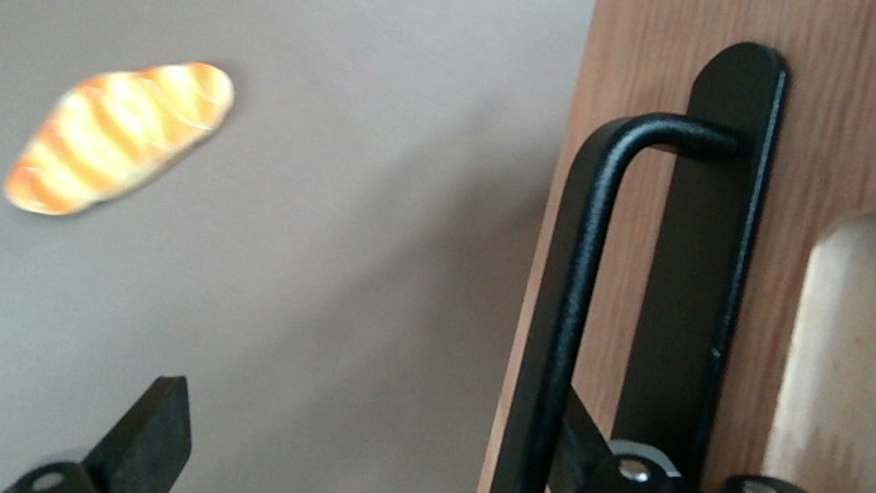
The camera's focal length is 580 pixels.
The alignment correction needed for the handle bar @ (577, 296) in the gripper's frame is 48 millimeters to the right and 33 millimeters up.
